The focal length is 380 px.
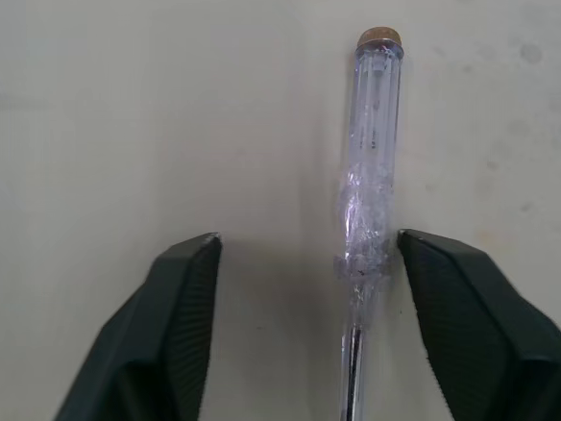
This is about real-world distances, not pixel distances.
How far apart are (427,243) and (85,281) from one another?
3.39 inches

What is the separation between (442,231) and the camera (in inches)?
4.01

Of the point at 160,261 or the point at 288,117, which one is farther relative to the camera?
the point at 288,117

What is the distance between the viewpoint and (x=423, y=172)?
4.16 inches

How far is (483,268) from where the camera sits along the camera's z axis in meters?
0.072

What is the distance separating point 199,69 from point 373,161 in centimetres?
5.8

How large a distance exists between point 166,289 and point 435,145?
0.083 metres

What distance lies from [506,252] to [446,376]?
0.145ft

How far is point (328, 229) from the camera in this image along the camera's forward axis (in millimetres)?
102

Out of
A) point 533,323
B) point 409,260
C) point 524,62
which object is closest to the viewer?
point 533,323

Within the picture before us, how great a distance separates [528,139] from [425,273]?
0.193 ft

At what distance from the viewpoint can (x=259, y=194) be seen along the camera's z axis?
10.4 centimetres

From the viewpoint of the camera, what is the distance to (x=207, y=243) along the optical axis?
0.092 metres

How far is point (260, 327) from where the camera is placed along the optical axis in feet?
0.317

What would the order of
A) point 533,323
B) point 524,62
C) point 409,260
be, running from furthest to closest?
1. point 524,62
2. point 409,260
3. point 533,323

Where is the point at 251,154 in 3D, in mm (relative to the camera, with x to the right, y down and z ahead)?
(-8, -16, 106)

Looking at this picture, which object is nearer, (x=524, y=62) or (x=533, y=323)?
(x=533, y=323)

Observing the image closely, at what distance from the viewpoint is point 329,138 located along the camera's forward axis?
10.7cm

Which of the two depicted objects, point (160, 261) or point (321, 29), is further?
point (321, 29)

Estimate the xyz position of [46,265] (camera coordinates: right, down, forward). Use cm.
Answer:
(-6.2, 1.5, 9.8)

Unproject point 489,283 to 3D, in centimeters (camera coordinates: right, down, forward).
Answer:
(3.7, 1.3, 6.8)

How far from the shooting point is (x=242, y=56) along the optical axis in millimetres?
113

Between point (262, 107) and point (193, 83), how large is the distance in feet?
0.072
